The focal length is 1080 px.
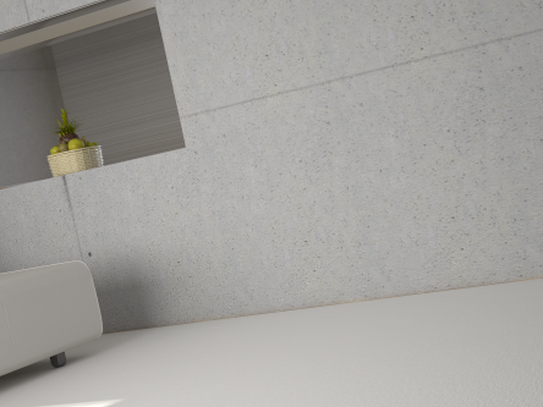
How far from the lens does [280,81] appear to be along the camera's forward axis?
587 centimetres

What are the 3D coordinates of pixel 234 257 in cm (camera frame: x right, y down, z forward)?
(-21, 31, 618)

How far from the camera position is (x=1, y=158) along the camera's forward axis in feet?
36.2

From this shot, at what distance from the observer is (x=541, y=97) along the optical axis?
16.9ft

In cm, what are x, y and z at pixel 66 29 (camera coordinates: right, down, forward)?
(-135, -115, 723)

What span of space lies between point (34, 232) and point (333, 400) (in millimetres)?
3724

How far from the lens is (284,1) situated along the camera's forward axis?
5795 mm

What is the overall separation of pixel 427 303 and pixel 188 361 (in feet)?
3.88

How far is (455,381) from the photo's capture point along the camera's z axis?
11.6ft

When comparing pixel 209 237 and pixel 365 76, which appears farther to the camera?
pixel 209 237

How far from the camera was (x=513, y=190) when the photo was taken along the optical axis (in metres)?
5.30

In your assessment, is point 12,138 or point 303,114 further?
point 12,138

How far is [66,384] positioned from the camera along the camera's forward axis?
5.15 metres

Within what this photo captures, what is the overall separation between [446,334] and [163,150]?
7327 mm

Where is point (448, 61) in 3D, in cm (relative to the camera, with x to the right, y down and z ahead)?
(88, -71, 538)

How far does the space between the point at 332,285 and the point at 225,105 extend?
1169 millimetres

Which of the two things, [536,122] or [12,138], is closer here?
[536,122]

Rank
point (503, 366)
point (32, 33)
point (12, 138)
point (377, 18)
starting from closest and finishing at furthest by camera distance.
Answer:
point (503, 366), point (377, 18), point (32, 33), point (12, 138)

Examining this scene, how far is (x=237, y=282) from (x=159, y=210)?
0.65 metres

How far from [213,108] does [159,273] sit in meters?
1.07

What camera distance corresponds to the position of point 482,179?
5.37m

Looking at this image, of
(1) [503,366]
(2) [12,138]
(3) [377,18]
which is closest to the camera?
(1) [503,366]

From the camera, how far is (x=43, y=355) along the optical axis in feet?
18.1
